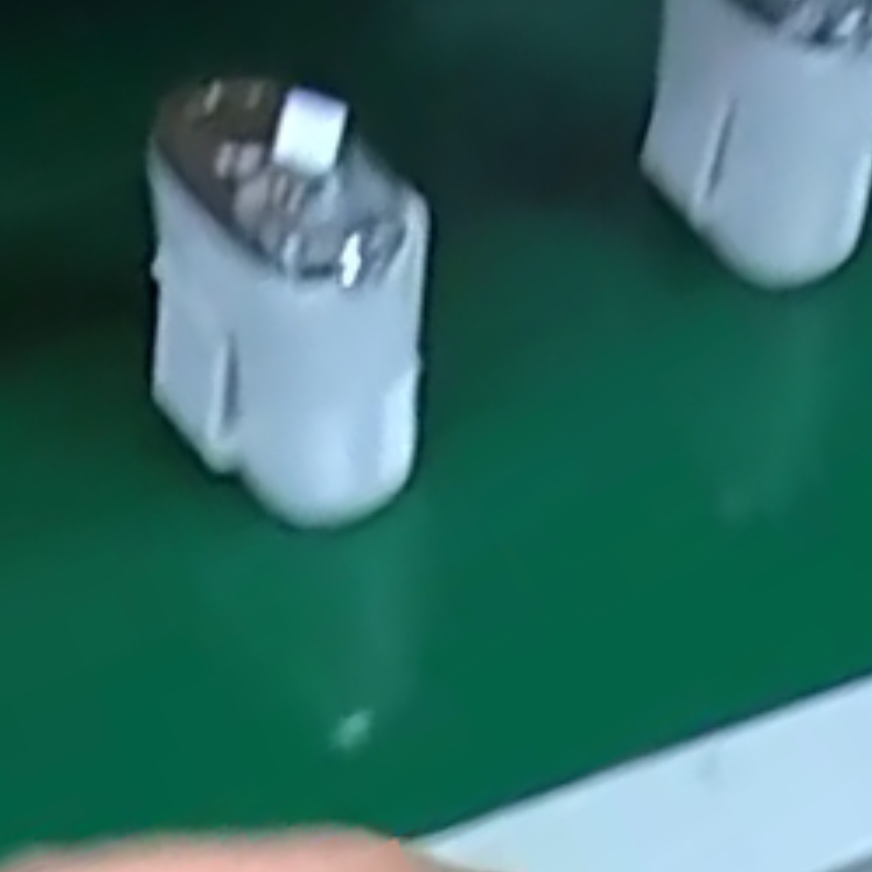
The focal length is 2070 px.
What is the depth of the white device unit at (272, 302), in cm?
46.2
